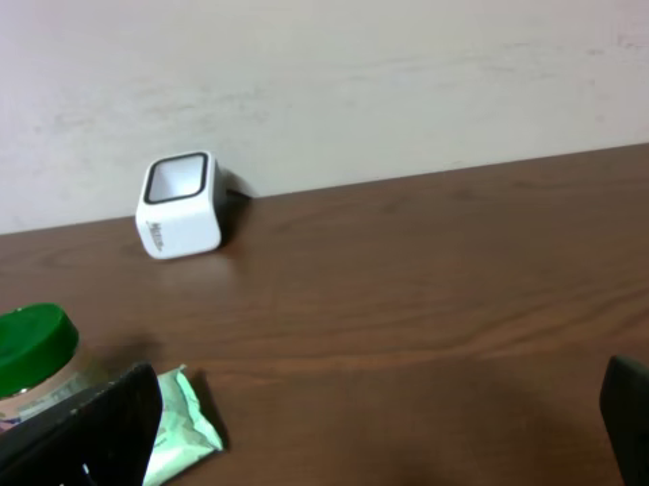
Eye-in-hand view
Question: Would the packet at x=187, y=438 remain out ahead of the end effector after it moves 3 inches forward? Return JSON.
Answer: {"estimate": true}

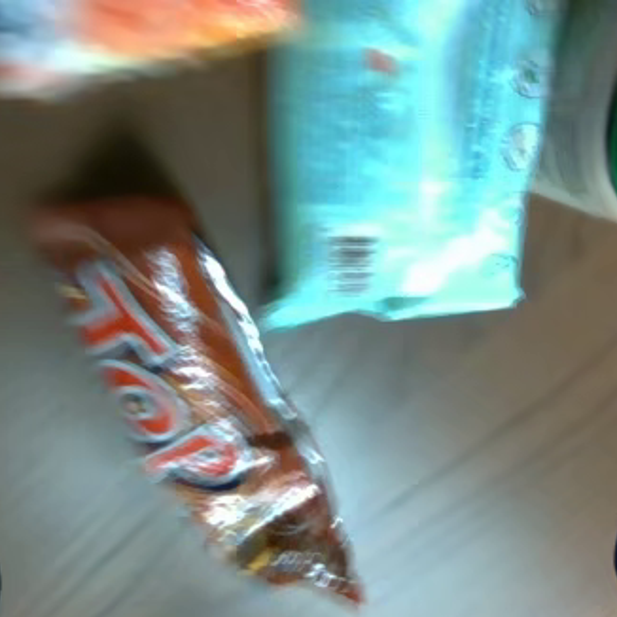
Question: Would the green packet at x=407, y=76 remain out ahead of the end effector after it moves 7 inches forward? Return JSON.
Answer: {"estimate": false}

